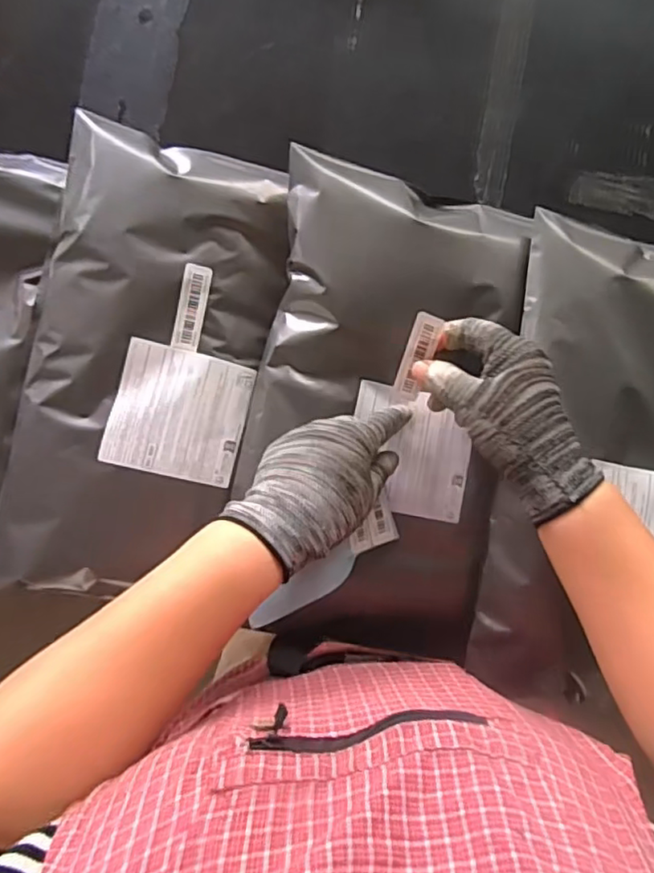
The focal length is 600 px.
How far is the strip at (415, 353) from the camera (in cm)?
44.0
